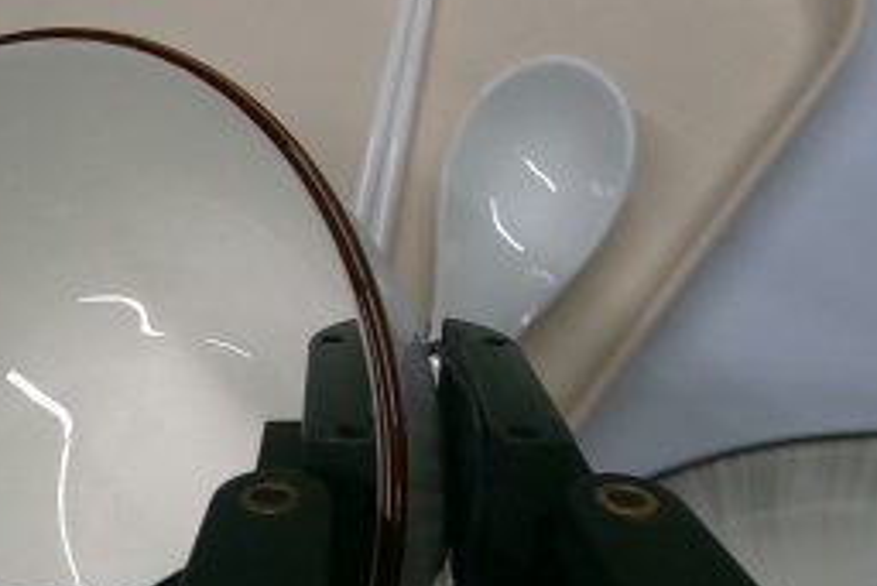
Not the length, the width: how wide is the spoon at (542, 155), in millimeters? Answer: It measures about 40 millimeters.
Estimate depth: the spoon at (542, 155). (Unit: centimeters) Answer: 17.1 centimeters from the camera.
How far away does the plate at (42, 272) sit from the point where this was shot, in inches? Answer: Close to 6.6 inches.
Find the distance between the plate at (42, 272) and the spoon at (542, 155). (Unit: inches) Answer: Looks like 4.6 inches.
